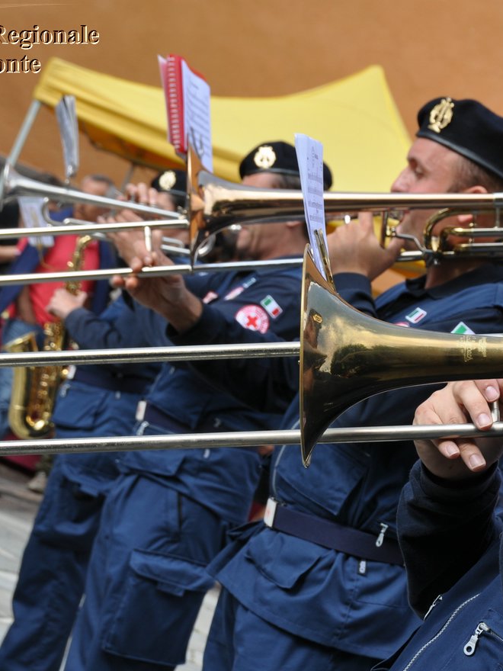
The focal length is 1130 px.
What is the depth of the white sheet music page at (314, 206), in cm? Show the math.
Endpoints: (307, 136), (328, 281)
Actual size ≈ 22.3 cm
Apparent size = √((328 - 307)² + (281 - 136)²) = 147 px
Distance = focal length · actual size / apparent size = 1130 · 22.3 / 147 = 171.4 cm
